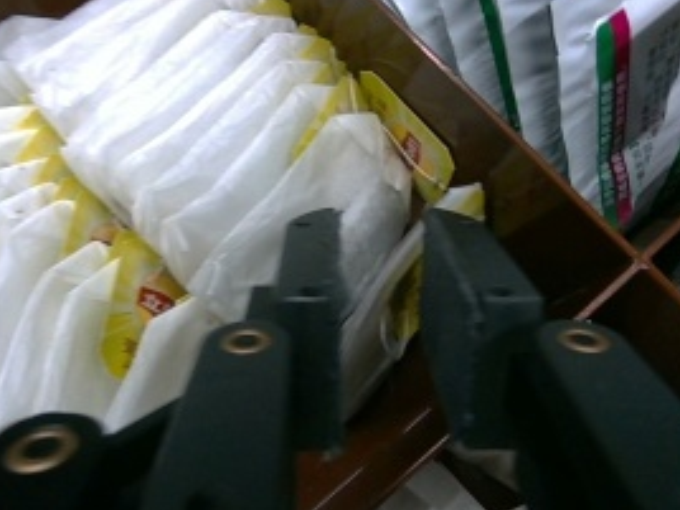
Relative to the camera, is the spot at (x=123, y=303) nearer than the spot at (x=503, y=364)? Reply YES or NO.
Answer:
NO.
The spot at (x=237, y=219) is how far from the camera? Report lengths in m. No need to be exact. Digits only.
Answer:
0.11
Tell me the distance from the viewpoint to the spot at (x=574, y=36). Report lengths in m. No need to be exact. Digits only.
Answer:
0.10
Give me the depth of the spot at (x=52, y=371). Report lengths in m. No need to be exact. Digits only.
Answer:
0.10
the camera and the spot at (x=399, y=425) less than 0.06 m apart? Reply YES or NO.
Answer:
NO.
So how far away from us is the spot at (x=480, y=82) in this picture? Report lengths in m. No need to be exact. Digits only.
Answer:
0.12
